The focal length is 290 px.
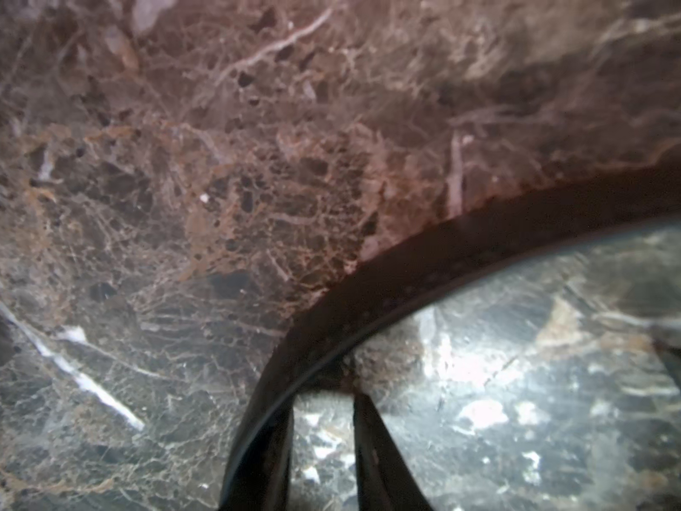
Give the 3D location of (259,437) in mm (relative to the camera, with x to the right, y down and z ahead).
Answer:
(-21, 44, 74)

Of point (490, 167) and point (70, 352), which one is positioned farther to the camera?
point (70, 352)

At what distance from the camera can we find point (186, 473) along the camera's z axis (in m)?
0.110

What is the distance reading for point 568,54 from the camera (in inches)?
2.74

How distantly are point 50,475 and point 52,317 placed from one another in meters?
0.072

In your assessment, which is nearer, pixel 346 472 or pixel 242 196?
pixel 242 196

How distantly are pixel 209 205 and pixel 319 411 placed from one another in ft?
0.240

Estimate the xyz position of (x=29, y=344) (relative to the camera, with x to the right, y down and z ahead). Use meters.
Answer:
(-0.115, 0.031, 0.099)

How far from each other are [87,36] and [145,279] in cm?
6.6

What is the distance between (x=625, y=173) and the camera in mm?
75

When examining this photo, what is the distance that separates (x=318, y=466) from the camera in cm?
10.5

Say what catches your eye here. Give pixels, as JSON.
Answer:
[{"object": "belt", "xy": [450, 252]}]

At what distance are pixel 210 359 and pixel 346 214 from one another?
0.215 feet

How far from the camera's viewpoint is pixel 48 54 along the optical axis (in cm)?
7.4

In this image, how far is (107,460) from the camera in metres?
0.110

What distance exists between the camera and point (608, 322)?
0.086 m

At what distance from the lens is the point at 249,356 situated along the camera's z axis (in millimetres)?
95
